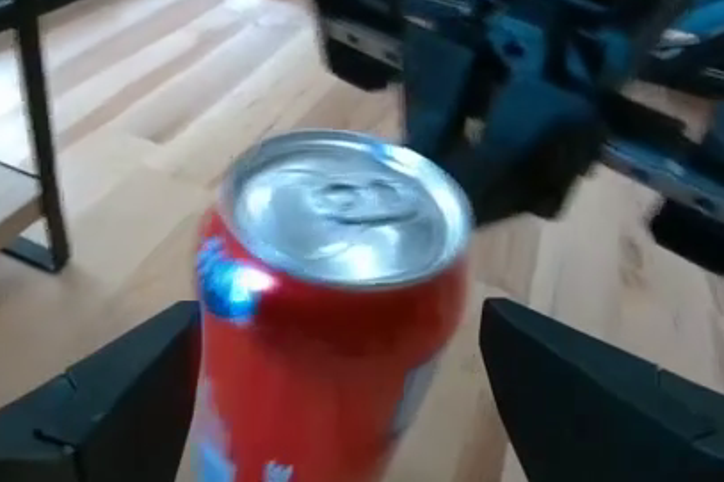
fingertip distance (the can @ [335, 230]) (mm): 21
